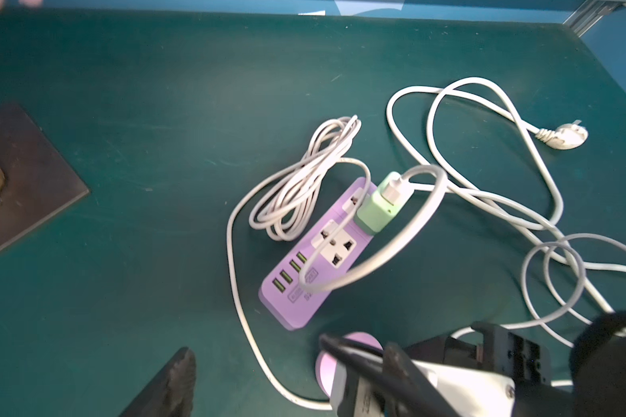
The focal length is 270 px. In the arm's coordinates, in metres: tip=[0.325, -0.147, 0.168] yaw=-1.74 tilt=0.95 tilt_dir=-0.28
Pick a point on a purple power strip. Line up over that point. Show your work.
Purple power strip: pixel (291, 304)
Where the gripper would land: (260, 347)
Offset right in the picture ~ 0.022 m
Offset up in the picture ~ 0.029 m
Picture right, in the arm's axes = (cos(yaw), sin(yaw)) = (cos(-1.74), sin(-1.74)) = (-0.168, -0.986)
Picture up, in the arm's axes = (-sin(yaw), cos(yaw)) = (0.986, -0.168)
Move = offset right * picture right + offset up * picture up = 0.022 * (-0.168, -0.986) + 0.029 * (0.986, -0.168) = (0.025, -0.027) m
New position = tip + move = (0.325, -0.147) + (0.025, -0.027) = (0.350, -0.174) m
Length of the move = sqrt(0.025**2 + (-0.027)**2) = 0.037 m
Lined up to begin with (within 0.02 m)? 0.037 >= 0.02, so no
